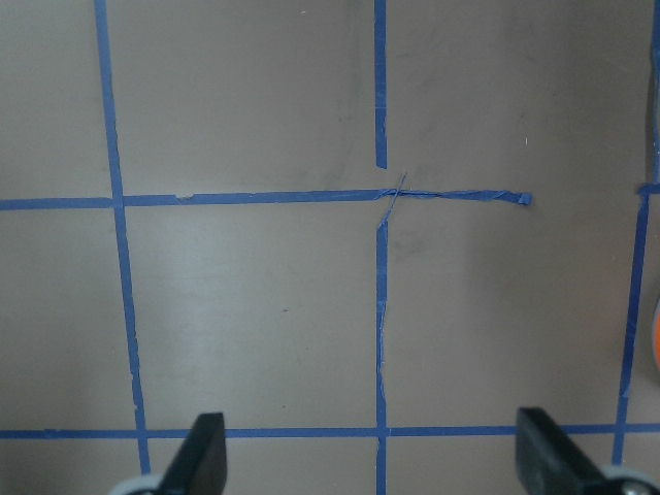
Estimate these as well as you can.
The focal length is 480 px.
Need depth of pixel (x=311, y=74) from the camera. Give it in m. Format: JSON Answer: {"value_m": 0.419}
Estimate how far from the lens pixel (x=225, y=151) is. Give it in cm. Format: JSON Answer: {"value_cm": 43.3}
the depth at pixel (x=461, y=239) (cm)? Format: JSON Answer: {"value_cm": 44.3}
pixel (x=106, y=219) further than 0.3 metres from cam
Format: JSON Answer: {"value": true}
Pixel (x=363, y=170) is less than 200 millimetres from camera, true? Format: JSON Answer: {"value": false}
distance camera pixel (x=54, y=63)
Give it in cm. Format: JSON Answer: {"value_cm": 42.3}
